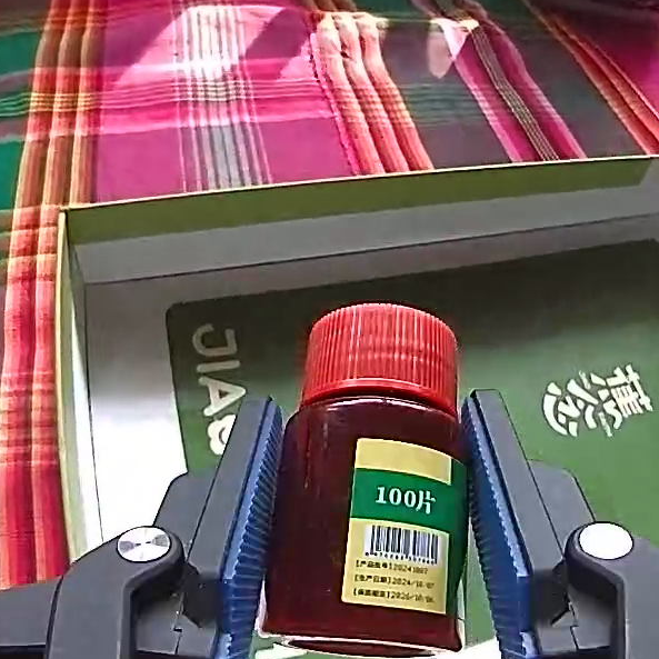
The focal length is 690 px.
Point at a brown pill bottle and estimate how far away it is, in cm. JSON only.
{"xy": [368, 511], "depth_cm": 9.3}
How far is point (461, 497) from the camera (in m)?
0.100
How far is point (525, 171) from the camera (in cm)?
22.5
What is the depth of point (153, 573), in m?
0.071
